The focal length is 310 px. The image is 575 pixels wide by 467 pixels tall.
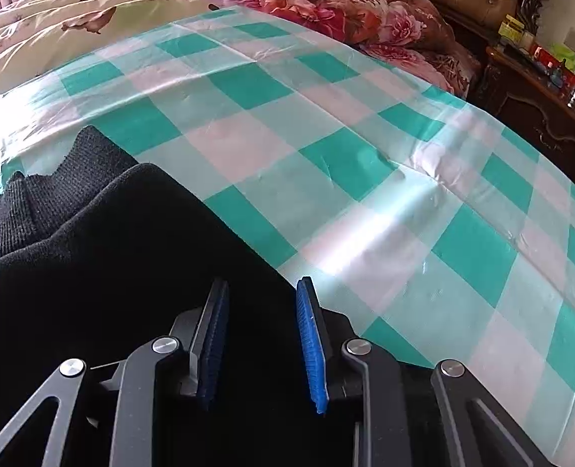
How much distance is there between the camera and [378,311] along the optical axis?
14.7cm

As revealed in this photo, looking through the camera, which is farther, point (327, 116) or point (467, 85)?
point (467, 85)

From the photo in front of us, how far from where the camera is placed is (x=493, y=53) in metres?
0.613

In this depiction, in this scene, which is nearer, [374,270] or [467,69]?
[374,270]

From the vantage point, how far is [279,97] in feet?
0.811

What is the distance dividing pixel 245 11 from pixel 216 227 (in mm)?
433

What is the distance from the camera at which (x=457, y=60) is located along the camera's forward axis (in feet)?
2.470

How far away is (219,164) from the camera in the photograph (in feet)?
0.625

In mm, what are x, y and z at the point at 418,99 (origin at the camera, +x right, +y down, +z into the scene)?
(149, -146, 302)

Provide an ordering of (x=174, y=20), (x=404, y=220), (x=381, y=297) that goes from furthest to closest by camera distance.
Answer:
(x=174, y=20), (x=404, y=220), (x=381, y=297)

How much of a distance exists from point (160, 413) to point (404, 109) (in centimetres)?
31.0

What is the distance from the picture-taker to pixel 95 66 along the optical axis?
0.243 meters

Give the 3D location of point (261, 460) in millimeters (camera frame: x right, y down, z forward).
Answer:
(-8, 92, 100)

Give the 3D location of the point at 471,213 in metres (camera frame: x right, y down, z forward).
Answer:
(0.133, -0.012, 0.195)

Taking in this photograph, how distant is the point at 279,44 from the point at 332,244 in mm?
276

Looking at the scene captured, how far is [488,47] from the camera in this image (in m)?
0.630

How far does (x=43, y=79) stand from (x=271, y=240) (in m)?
0.311

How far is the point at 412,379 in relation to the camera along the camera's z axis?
73 mm

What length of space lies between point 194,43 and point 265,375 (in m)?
0.334

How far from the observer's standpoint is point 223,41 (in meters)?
0.299

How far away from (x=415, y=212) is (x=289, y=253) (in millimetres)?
89

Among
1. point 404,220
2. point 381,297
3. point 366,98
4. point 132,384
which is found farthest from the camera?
point 366,98

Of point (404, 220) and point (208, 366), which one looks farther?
point (404, 220)
